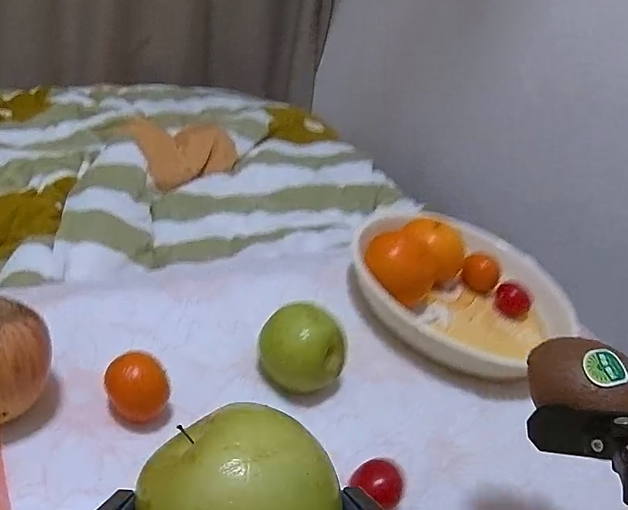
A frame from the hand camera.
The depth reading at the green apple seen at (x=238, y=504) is 114 mm.
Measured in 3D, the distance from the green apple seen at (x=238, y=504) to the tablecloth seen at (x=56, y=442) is 196 mm.
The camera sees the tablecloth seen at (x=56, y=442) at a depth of 266 mm.
